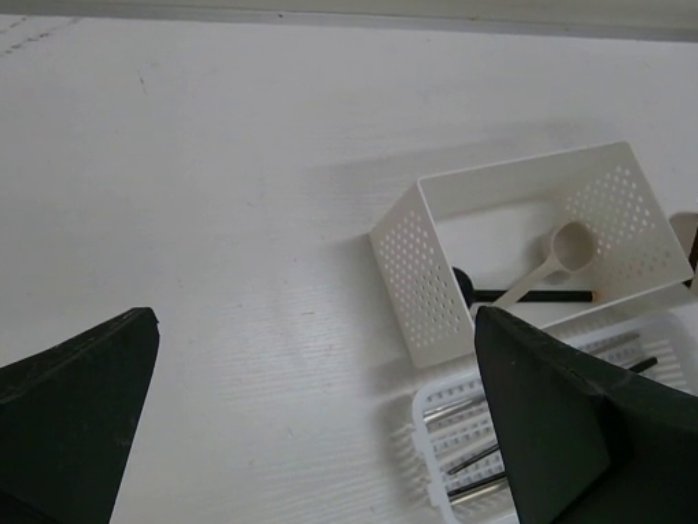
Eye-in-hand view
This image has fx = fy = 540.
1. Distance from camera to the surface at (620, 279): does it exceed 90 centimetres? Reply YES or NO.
NO
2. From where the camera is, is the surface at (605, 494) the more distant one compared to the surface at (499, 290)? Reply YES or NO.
NO
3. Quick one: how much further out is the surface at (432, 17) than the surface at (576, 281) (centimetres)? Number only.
7.6
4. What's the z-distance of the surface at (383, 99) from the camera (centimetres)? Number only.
50.0
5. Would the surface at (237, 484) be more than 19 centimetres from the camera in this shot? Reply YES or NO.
YES
